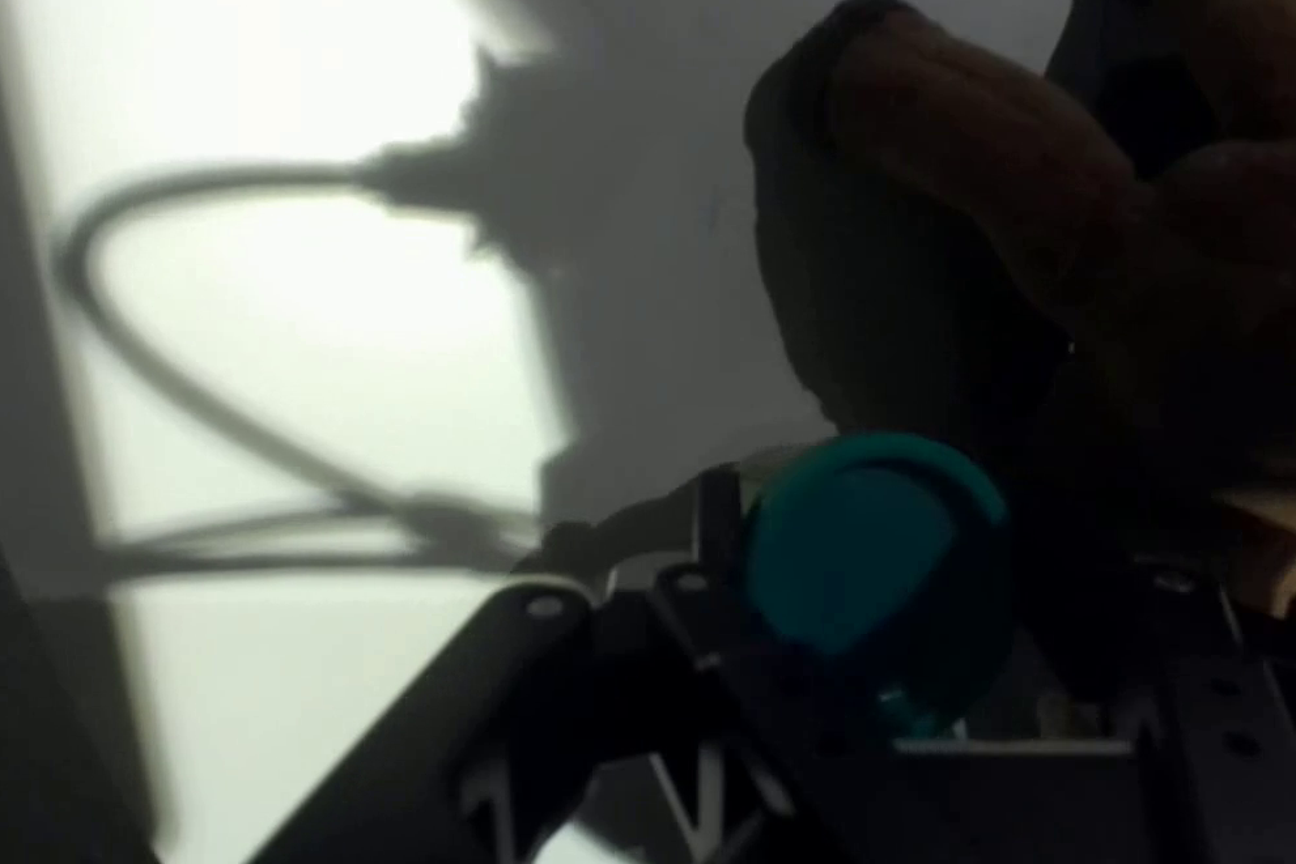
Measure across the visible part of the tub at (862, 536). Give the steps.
Real size ≈ 4.9 cm
Edges: (776, 475), (1005, 653)
Size in the image = sqrt((1005 - 776)^2 + (653 - 475)^2) = 290 px
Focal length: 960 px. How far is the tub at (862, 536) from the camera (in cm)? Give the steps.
Distance = focal length * real size / size in the image = 960 * 4.9 / 290 = 16.2 cm
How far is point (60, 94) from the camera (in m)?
0.191
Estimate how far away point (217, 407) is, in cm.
21.0
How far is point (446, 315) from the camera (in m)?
0.212
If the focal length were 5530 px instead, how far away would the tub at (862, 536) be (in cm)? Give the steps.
Distance = focal length * real size / size in the image = 5530 * 4.9 / 290 = 93.4 cm
